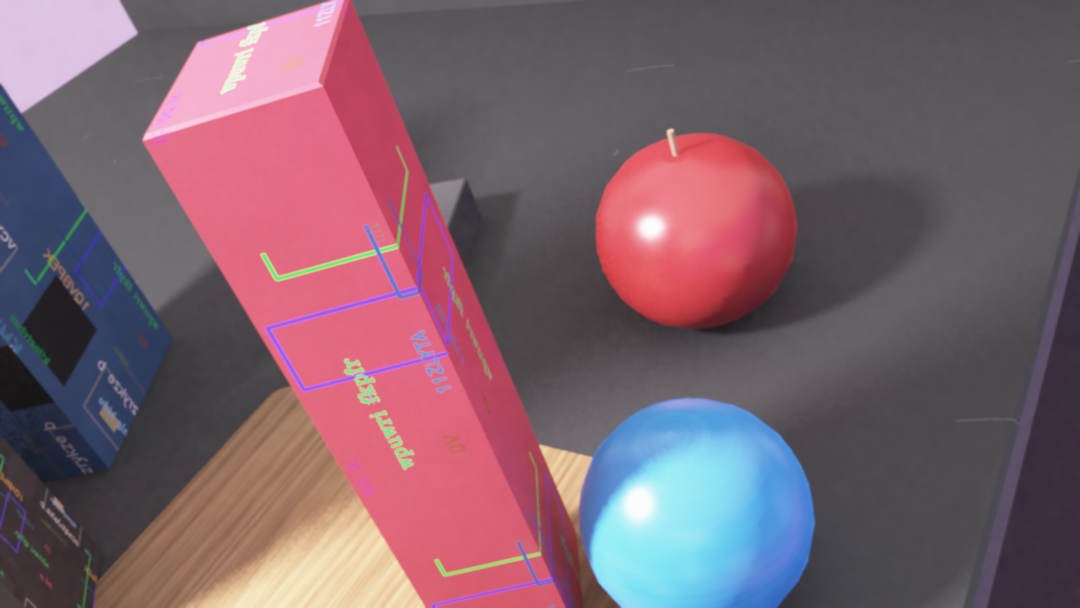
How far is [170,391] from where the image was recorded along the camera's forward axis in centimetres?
48.3

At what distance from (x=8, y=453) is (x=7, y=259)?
0.293ft

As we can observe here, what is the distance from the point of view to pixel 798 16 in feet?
1.95

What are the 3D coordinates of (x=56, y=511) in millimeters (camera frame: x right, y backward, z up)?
(-183, -383, -78)

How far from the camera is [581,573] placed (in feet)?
1.08

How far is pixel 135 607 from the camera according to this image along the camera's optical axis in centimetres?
37.6

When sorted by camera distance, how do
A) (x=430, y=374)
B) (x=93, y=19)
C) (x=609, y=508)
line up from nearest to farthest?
(x=430, y=374) < (x=609, y=508) < (x=93, y=19)

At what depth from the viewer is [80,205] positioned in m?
0.47

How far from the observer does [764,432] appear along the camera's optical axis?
0.916 feet

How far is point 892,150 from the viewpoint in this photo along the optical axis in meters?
0.46

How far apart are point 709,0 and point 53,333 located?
17.14 inches

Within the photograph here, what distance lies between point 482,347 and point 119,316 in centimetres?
27.8

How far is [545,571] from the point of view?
280 mm

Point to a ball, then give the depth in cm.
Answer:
(695, 509), 26.0 cm

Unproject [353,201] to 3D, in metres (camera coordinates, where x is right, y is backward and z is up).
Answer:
(-0.038, -0.206, 0.021)

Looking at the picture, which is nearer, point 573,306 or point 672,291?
point 672,291

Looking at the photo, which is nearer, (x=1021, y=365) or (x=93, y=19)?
(x=1021, y=365)

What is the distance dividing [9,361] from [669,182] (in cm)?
27.3
